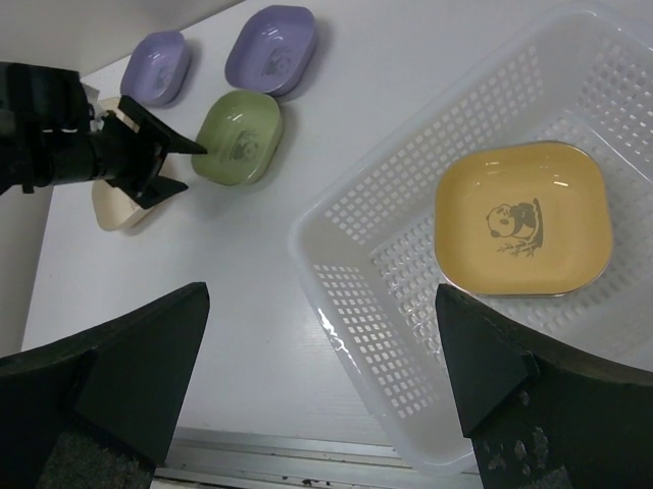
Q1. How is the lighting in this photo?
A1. The lighting is soft and a little dim, but the objects are easy to see.

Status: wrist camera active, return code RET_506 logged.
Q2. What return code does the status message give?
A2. The status message gives the return code RET_506.

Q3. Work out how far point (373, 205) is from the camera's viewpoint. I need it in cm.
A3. approximately 42.3 centimeters

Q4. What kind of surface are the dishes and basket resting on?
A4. They are resting on a plain white tabletop.

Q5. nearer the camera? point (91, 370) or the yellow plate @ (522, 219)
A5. point (91, 370)

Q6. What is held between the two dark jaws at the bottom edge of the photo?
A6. Nothing

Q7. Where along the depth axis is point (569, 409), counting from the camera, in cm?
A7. approximately 6.4 centimeters

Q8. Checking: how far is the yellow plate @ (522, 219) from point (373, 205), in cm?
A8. approximately 14.5 centimeters

